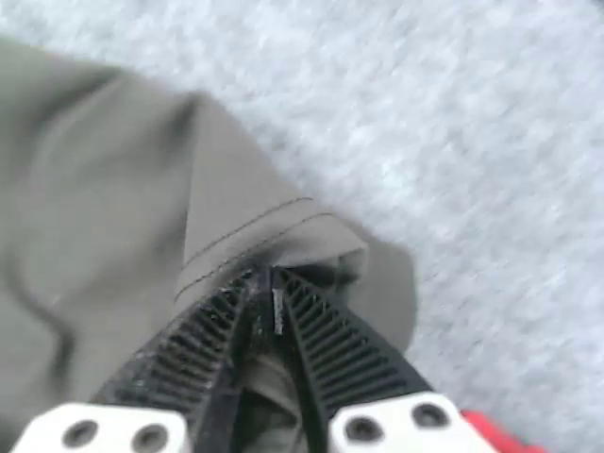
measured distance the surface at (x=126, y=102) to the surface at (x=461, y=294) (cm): 15.0
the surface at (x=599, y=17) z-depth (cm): 20.1
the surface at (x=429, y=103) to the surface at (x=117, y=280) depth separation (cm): 3.8
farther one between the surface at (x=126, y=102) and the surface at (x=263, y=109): surface at (x=263, y=109)
